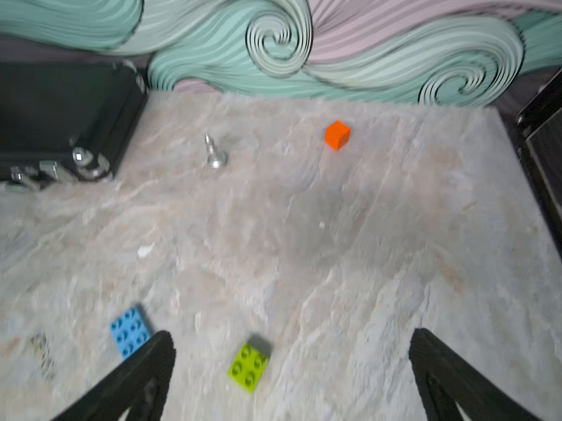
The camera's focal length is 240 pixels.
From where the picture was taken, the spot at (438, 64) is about 41.0 centimeters away.
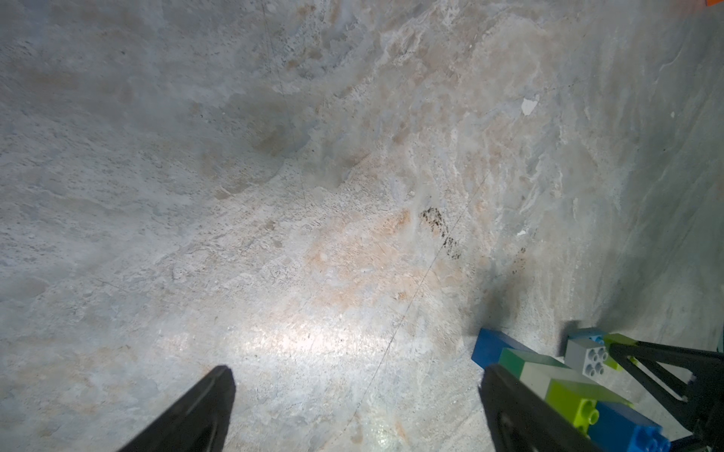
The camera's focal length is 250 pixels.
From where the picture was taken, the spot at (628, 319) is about 34.2 centimeters away.
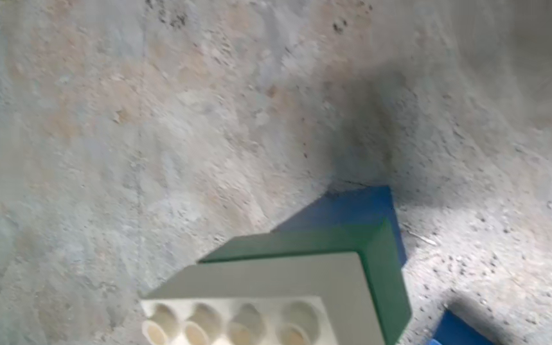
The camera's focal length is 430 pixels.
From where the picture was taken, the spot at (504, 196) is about 13.9 centimeters away.
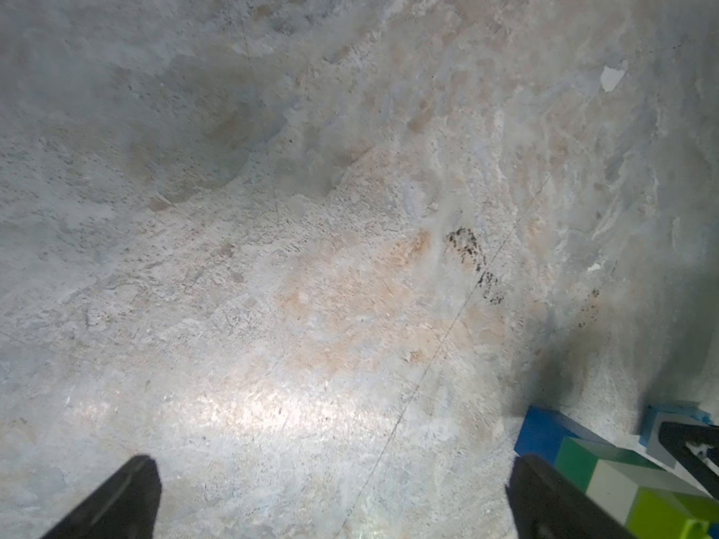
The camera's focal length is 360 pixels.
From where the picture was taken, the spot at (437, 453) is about 23.4 centimeters away.
